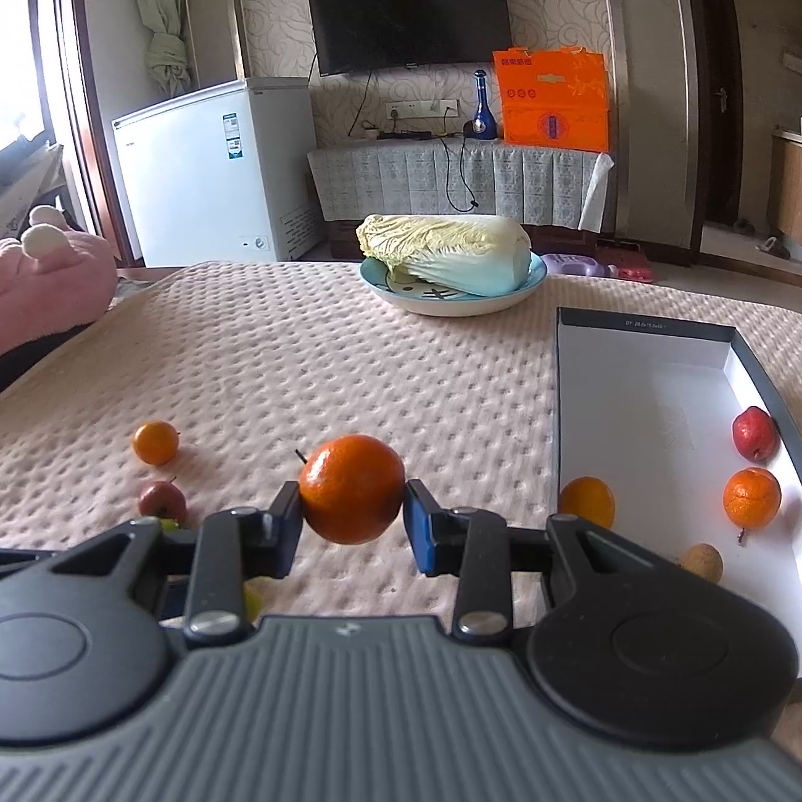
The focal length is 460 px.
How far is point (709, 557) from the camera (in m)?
0.155
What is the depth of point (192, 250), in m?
2.009
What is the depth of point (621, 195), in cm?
166.0
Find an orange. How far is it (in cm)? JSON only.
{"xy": [351, 485], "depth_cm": 12.4}
